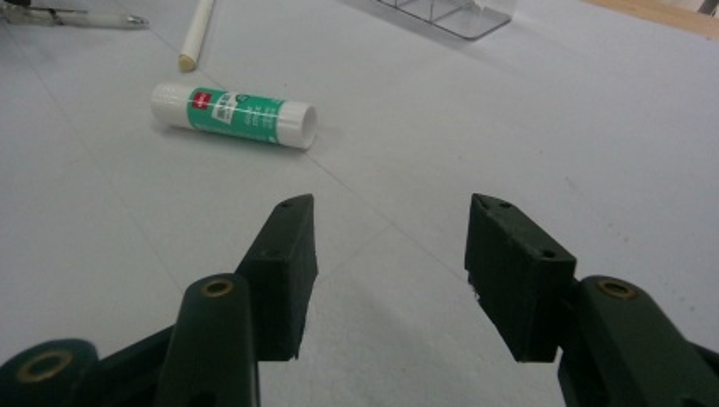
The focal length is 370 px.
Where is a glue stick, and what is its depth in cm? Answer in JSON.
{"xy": [255, 117], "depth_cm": 20.1}
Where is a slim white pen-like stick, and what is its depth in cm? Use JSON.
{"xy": [199, 27], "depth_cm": 30.1}
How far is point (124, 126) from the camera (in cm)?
23.4
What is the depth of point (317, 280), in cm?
16.2
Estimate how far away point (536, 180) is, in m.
0.195
